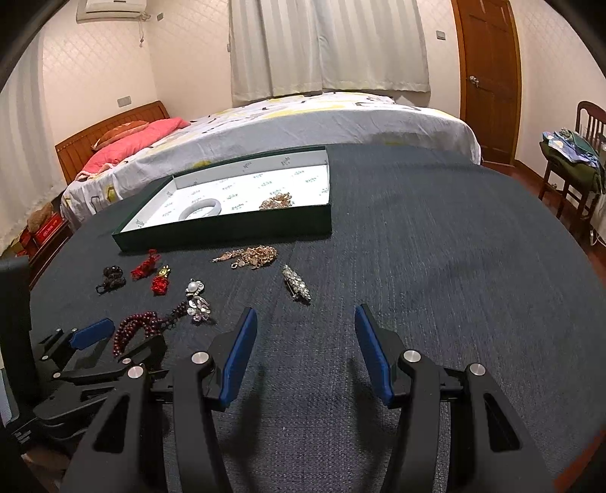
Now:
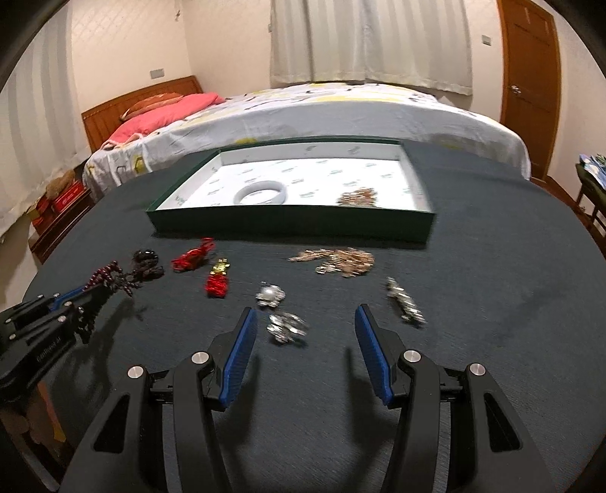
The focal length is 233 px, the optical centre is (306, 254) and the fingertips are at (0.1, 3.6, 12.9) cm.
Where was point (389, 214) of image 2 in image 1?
[290, 211]
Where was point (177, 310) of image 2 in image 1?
[133, 308]
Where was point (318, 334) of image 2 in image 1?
[227, 315]
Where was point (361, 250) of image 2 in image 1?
[268, 246]
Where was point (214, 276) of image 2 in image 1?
[157, 278]
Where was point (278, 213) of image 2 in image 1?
[208, 223]
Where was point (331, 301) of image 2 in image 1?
[239, 289]
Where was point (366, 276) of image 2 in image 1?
[270, 266]
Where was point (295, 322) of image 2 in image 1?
[204, 304]
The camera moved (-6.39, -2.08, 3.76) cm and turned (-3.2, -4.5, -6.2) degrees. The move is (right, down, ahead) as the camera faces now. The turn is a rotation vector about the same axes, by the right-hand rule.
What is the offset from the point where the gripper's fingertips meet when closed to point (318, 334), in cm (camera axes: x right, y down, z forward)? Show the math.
Same point in image 1: (227, 315)
Lens distortion: too large to triangulate
Estimated depth: about 14.7 cm
Right of the camera: about 0.8 cm
Down from the camera: about 5.3 cm
From the fingertips = (right, down, depth) - fingertips = (0.8, 5.3, 14.7) - (0.1, 3.6, 12.9) = (0.7, 1.7, 1.8) cm
Would closing now pinch that exact spot? no
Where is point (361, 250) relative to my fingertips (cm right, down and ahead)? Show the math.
Same point in image 1: (268, 246)
Lens distortion: small
Without the rotation = (268, 246) rotated by (3.2, 4.5, 6.2) degrees = (288, 230)
Shift in x = 288 - 361 = -73 px
Pixels from centre = 288 - 306 = -18 px
Depth = (focal length * move right - pixels from centre * move ahead) / shift = (233 * (-6.39) - (-18) * 3.76) / (-73) = (-1488.87 - (-67.68)) / (-73) = -1421.19 / (-73) = 19.5 cm
Right of the camera = (x - centre x) * depth / focal length = (361 - 306) * 19.5 / 233 = 4.6 cm
Down from the camera = (y - centre y) * depth / focal length = (250 - 254) * 19.5 / 233 = -0.3 cm
From the fingertips = (right, down, depth) - fingertips = (4.6, -0.3, 19.5) - (0.1, 3.6, 12.9) = (4.5, -3.9, 6.6) cm
Would closing now pinch that exact spot? no
